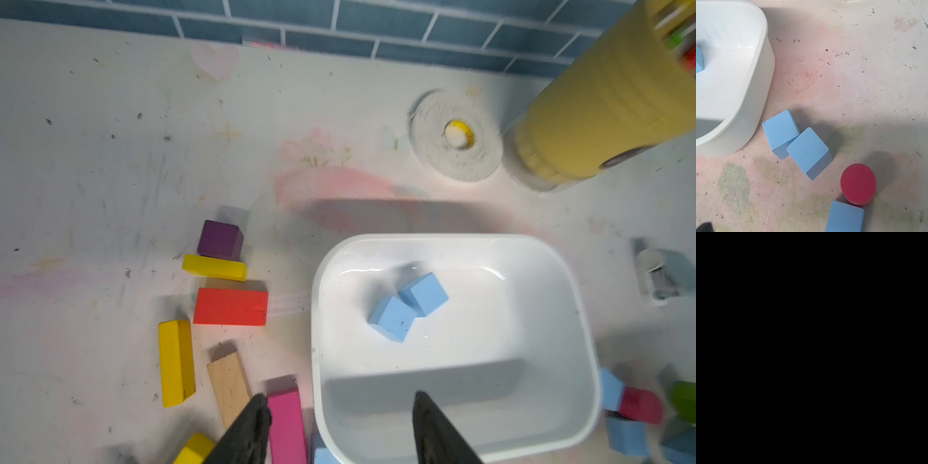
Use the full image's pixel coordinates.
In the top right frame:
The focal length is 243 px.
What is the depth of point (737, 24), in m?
0.310
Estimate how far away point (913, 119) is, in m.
0.256
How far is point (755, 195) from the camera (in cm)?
23.8
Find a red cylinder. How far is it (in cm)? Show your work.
Location: (857, 184)
Endpoints: (841, 178), (875, 190)
Apparent size = sqrt((875 - 841)**2 + (190 - 178)**2) = 36 px
Actual size ~ 3.0 cm
Depth = focal length * actual size / apparent size = 243 * 3.0 / 36 = 20.2 cm
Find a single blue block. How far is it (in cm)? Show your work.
Location: (844, 226)
Endpoints: (827, 221), (862, 229)
Apparent size = sqrt((862 - 827)**2 + (229 - 221)**2) = 36 px
Actual size ~ 2.9 cm
Depth = focal length * actual size / apparent size = 243 * 2.9 / 36 = 19.6 cm
